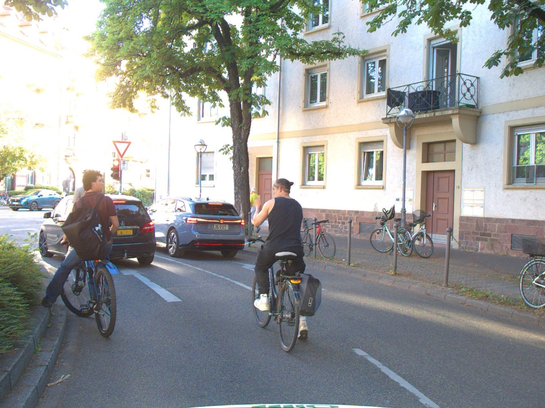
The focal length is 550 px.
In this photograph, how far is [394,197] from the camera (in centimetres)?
1897

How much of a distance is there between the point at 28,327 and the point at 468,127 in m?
13.9

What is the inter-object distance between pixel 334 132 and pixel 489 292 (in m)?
13.0

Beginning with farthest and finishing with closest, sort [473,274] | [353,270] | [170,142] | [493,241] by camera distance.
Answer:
[170,142] > [493,241] > [353,270] > [473,274]

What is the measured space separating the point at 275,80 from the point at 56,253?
13.7 meters

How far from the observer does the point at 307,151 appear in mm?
22729

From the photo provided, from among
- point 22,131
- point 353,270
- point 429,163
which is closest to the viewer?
point 353,270

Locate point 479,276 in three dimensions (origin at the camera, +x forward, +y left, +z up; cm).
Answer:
(1099, -411, -138)

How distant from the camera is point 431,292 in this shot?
9.75 meters

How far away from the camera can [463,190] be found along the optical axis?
16.6 meters

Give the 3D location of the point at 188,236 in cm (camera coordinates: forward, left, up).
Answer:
(1369, 210, -76)

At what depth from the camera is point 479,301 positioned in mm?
8707

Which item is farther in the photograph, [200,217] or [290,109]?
[290,109]

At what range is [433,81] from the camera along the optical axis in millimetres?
17925

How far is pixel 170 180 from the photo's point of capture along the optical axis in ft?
92.7

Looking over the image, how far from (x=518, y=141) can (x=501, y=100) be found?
3.99 feet

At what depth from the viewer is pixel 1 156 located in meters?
47.7

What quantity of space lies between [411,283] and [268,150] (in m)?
14.8

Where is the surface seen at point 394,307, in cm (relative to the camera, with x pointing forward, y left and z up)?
(824, -182, -147)

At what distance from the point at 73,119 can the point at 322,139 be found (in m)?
47.8

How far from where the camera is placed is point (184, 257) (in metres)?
14.3

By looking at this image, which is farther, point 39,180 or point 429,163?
point 39,180
